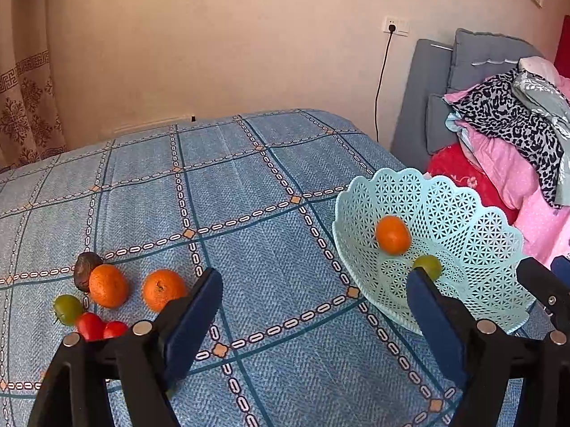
(1) From the camera's view, compared with the dark brown fruit near (86, 262), is the orange-yellow fruit near (393, 237) right or left?
Solution: right
(2) I'm curious, is the orange-yellow fruit near (393, 237) narrower than 18 mm?
Solution: no
(3) Would a person carrying the dark brown fruit near (86, 262) over to the basket near (478, 250) have to move it toward the right or the left side of the photo?
Solution: right
